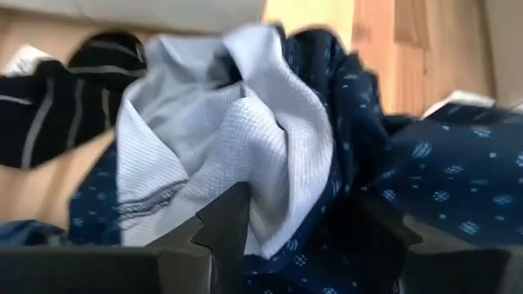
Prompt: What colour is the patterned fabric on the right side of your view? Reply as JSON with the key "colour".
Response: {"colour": "navy blue"}

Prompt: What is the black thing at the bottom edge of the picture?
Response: My own gripper

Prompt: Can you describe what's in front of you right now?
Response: I see a rumpled pile of fabric items lying on a light wooden surface, with my gripper at the bottom of the view. Some of the fabric is pale and plain, some is dark with a small light pattern, and there is a dark piece with pale stripes off to one side. The picture is somewhat blurry.

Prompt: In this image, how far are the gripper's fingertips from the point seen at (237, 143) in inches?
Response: 1.2 inches

